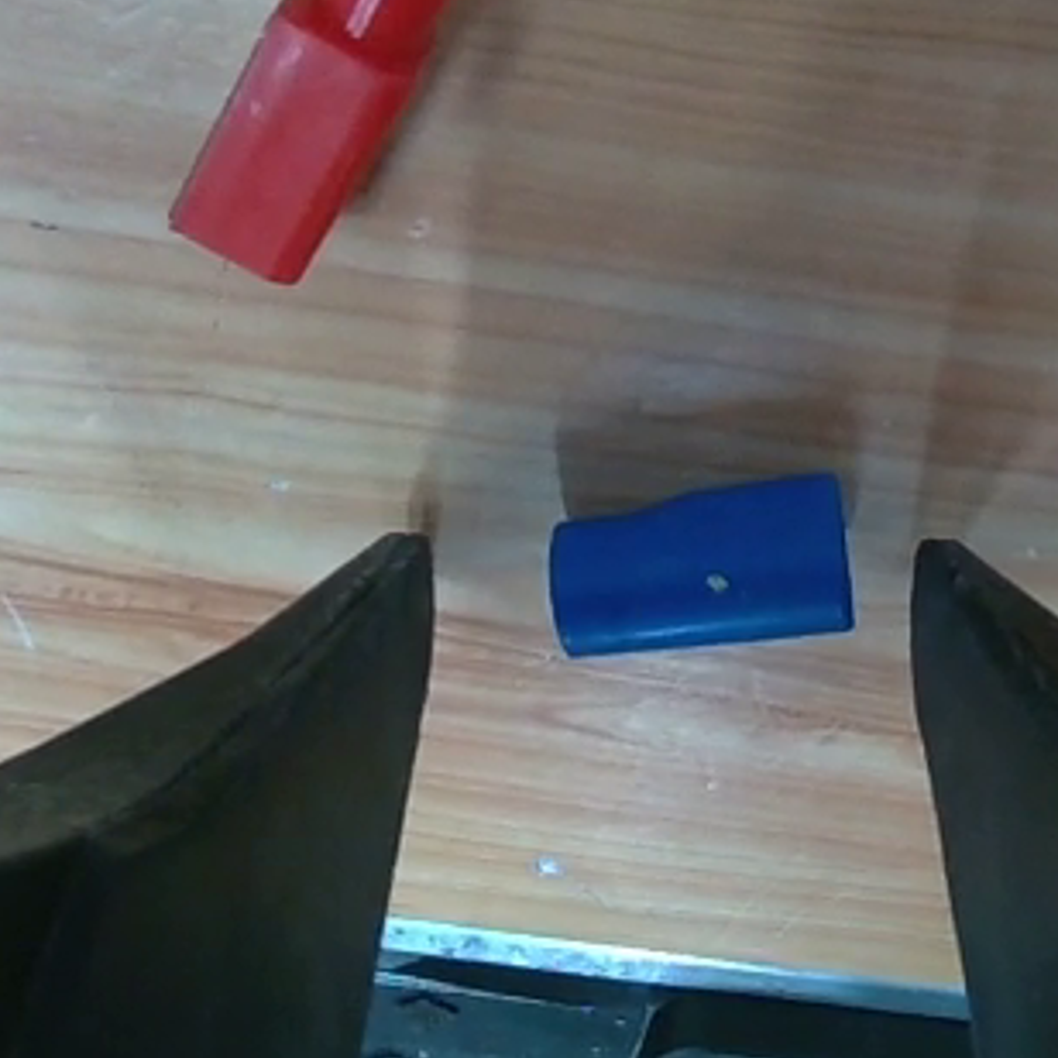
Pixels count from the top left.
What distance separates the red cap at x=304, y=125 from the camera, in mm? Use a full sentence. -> The red cap at x=304, y=125 is at a depth of 107 millimeters.
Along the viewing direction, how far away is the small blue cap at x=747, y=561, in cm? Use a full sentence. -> Along the camera's viewing axis, the small blue cap at x=747, y=561 is 13.7 centimeters out.
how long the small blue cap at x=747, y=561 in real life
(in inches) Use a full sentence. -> The span of the small blue cap at x=747, y=561 along its longest direction is 1.2 inches.
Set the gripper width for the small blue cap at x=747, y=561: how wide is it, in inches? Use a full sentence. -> The small blue cap at x=747, y=561 measures 0.6 inches across.
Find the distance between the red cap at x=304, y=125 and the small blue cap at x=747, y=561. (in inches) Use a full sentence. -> Taking depth into account, the red cap at x=304, y=125 and the small blue cap at x=747, y=561 are 2.4 inches apart.
